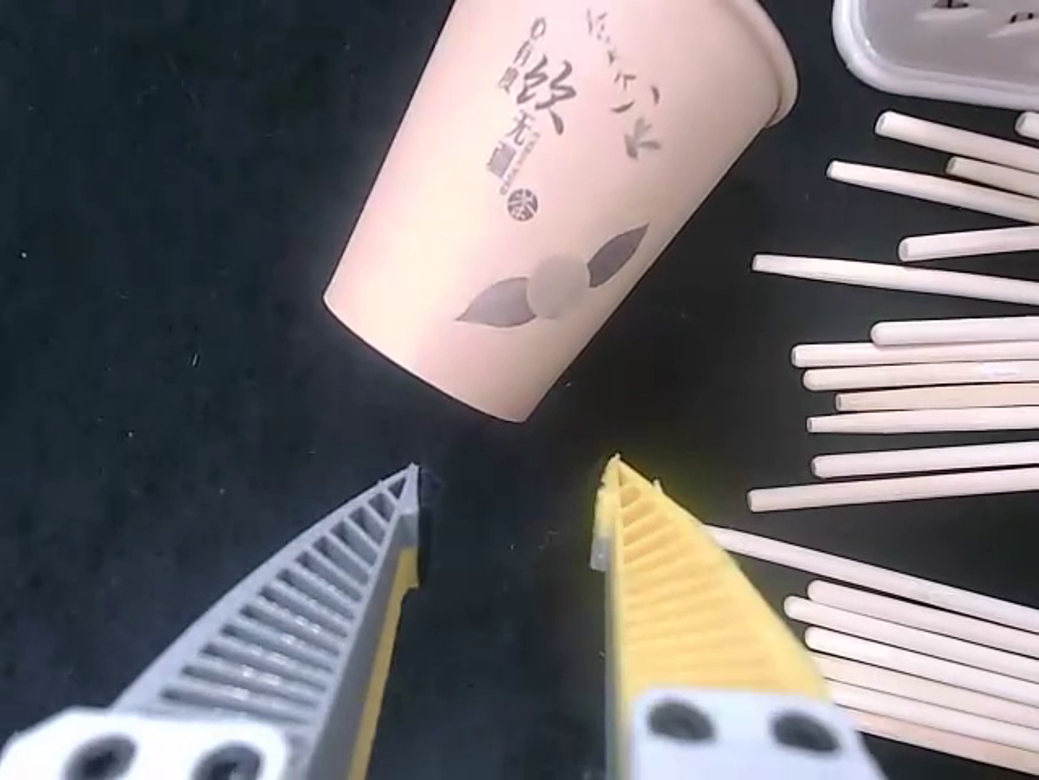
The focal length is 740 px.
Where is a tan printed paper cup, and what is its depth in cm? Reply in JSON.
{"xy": [552, 195], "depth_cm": 13.3}
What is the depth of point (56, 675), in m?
0.199
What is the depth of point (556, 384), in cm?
19.2
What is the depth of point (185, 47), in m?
0.203
